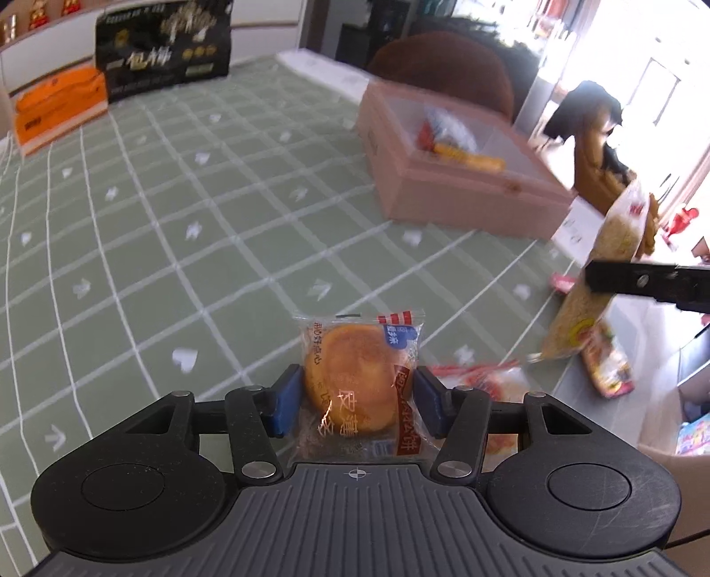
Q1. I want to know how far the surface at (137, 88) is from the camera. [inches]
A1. About 14.9 inches from the camera.

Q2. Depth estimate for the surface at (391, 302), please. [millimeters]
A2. Depth: 230 millimeters.

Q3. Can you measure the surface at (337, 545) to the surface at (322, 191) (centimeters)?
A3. Roughly 28.7 centimeters in a straight line.

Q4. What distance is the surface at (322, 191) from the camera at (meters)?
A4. It's roughly 0.294 meters from the lens.

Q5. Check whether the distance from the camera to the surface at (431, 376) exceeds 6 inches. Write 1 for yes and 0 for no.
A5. 0

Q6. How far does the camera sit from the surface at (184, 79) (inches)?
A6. It's about 16.5 inches away.

